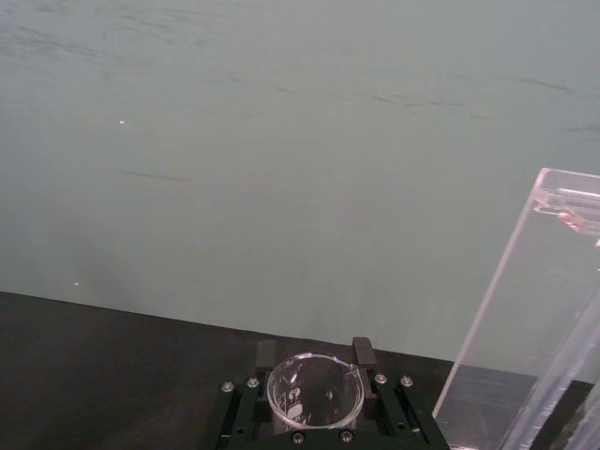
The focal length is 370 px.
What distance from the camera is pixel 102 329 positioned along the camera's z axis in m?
0.284

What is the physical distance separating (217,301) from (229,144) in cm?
33.8

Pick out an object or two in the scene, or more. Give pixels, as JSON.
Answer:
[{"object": "small glass beaker", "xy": [316, 392]}, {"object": "tall acrylic stand", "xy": [525, 310]}]

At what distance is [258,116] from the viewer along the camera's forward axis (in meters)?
0.574

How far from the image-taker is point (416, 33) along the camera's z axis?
19.49 inches

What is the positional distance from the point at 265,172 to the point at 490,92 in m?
0.356

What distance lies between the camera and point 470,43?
494 mm

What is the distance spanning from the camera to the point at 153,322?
29.7 centimetres

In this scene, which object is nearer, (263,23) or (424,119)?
(263,23)

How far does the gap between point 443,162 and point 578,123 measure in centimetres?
18.7

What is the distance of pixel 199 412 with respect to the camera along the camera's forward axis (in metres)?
0.236

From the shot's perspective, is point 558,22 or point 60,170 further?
point 60,170

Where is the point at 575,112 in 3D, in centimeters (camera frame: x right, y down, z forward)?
(39.0, -16.1, 51.6)

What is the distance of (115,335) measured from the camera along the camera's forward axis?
28.0 cm

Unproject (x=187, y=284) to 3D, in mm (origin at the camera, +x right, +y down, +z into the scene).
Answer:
(-224, 119, 748)

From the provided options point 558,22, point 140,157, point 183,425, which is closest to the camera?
point 183,425

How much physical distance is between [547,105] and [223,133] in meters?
0.478

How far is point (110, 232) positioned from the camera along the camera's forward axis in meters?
0.700
